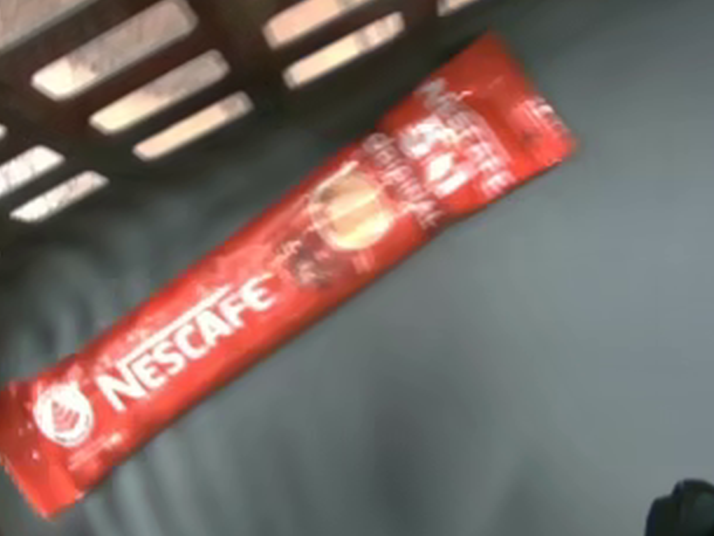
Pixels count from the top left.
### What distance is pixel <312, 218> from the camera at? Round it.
roughly 6 inches

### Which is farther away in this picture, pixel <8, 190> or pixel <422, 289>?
pixel <422, 289>

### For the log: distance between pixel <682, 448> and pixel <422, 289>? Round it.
roughly 3 inches

